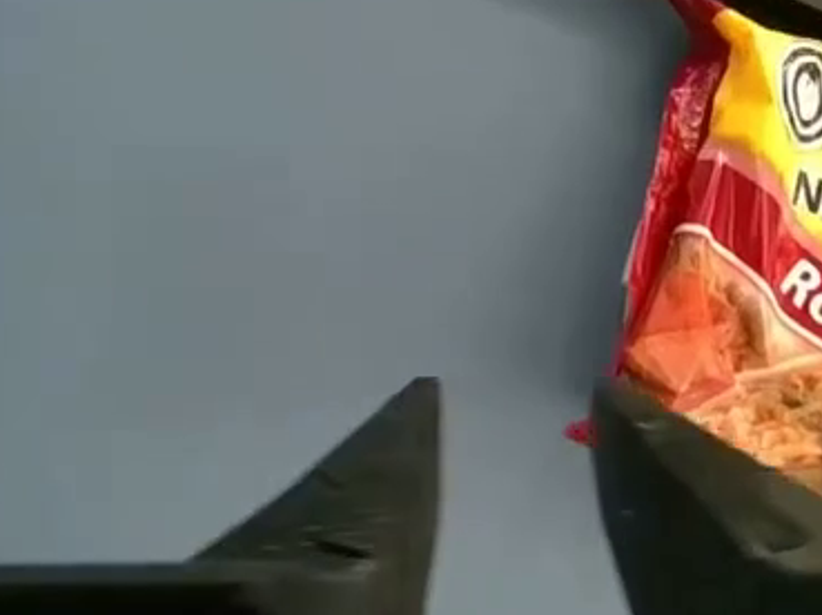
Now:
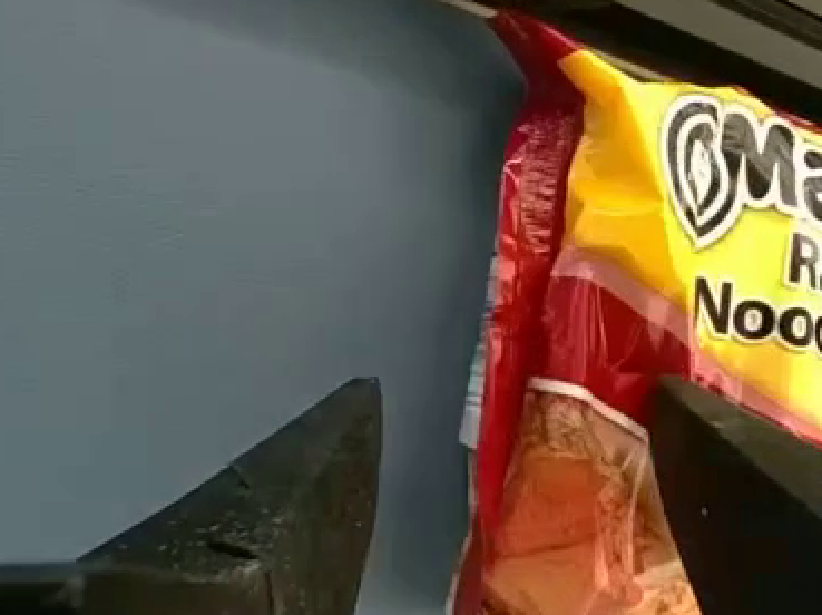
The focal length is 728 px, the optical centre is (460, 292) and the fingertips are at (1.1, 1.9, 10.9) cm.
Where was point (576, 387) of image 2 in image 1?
[705, 229]
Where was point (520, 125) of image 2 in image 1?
[685, 67]
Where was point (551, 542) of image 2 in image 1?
[674, 326]
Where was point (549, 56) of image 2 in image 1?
[706, 16]
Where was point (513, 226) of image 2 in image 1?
[672, 129]
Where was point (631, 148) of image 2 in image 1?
[757, 76]
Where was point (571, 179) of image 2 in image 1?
[716, 96]
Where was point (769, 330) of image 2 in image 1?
out of view
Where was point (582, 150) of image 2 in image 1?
[725, 79]
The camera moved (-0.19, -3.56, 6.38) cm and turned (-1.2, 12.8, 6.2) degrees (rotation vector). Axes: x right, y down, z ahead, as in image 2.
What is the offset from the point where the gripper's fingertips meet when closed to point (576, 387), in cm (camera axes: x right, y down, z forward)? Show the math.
Same point in image 1: (705, 229)
Lens distortion: small
Without the rotation = (705, 229) rotated by (1.2, -12.8, -6.2) degrees = (526, 200)
Shift in y = 200 − 387 = -187 px
Pixels from centre = 200 − 292 = -92 px
Depth = (focal length × move down − pixels from centre × move ahead) / shift = (728 × (-3.56) − (-92) × 6.38) / (-187) = (-2591.68 − (-586.96)) / (-187) = -2004.72 / (-187) = 10.7 cm
Right of the camera = (x − centre x) × depth / focal length = (576 − 460) × 10.7 / 728 = 1.7 cm
Down from the camera = (y − centre y) × depth / focal length = (387 − 292) × 10.7 / 728 = 1.4 cm
Offset = (right, down, depth) − fingertips = (1.7, 1.4, 10.7) − (1.1, 1.9, 10.9) = (0.6, -0.5, -0.2) cm
Would closing now pinch that exact spot? yes
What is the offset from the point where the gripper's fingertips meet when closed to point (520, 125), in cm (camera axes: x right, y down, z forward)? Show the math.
Same point in image 1: (685, 67)
Lens distortion: small
Without the rotation = (685, 67) rotated by (1.2, -12.8, -6.2) degrees = (492, 45)
Shift in y = 45 − 125 = -80 px
Pixels from centre = 45 − 292 = -247 px
Depth = (focal length × move down − pixels from centre × move ahead) / shift = (728 × (-3.56) − (-247) × 6.38) / (-80) = (-2591.68 − (-1575.86)) / (-80) = -1015.82 / (-80) = 12.7 cm
Right of the camera = (x − centre x) × depth / focal length = (520 − 460) × 12.7 / 728 = 1.0 cm
Down from the camera = (y − centre y) × depth / focal length = (125 − 292) × 12.7 / 728 = -2.9 cm
Offset = (right, down, depth) − fingertips = (1.0, -2.9, 12.7) − (1.1, 1.9, 10.9) = (-0.1, -4.8, 1.8) cm
Would closing now pinch that exact spot? no
